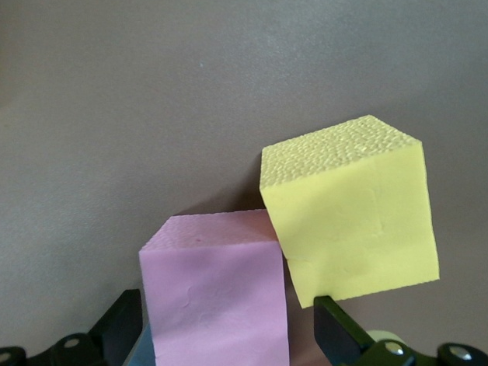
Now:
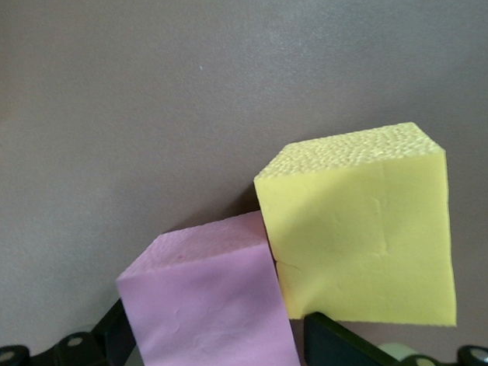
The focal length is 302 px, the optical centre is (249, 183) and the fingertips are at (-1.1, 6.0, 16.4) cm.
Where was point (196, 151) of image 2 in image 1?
[193, 143]
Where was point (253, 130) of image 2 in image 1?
[247, 127]
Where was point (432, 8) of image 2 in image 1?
[417, 25]
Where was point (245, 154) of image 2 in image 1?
[238, 148]
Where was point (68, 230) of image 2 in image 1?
[67, 210]
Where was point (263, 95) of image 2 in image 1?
[257, 94]
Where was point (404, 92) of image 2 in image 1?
[387, 100]
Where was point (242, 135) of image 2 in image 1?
[236, 130]
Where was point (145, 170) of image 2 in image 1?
[143, 158]
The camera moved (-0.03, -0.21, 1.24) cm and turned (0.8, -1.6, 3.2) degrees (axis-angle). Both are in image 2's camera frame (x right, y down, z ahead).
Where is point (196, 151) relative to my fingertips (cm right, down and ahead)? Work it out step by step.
Match in image 1: (193, 143)
Lens distortion: small
With the camera's turn undone = (193, 143) rotated by (-0.8, 1.6, -3.2) degrees = (200, 150)
Disparity in x = 200 − 196 = 4 px, too small to triangulate
Depth by eye ≈ 16.4 cm
Right of the camera = (x − centre x) × depth / focal length = (196 − 249) × 16.4 / 302 = -2.9 cm
Down from the camera = (y − centre y) × depth / focal length = (151 − 183) × 16.4 / 302 = -1.7 cm
From the fingertips = (right, down, depth) − fingertips = (-2.9, -1.7, 16.4) − (-1.1, 6.0, 16.4) = (-1.8, -7.7, 0.0) cm
If I closed now, would that point be between the fingertips? no
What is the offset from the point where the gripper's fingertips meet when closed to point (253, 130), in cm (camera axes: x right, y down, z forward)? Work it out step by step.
Match in image 1: (247, 127)
Lens distortion: small
With the camera's turn undone = (247, 127) rotated by (-0.8, 1.6, -3.2) degrees = (252, 131)
Disparity in x = 252 − 253 = -1 px, too small to triangulate
Depth by eye ≈ 16.3 cm
Right of the camera = (x − centre x) × depth / focal length = (253 − 249) × 16.3 / 302 = 0.2 cm
Down from the camera = (y − centre y) × depth / focal length = (130 − 183) × 16.3 / 302 = -2.9 cm
From the fingertips = (right, down, depth) − fingertips = (0.2, -2.9, 16.3) − (-1.1, 6.0, 16.4) = (1.3, -8.9, -0.1) cm
If I closed now, would that point be between the fingertips? no
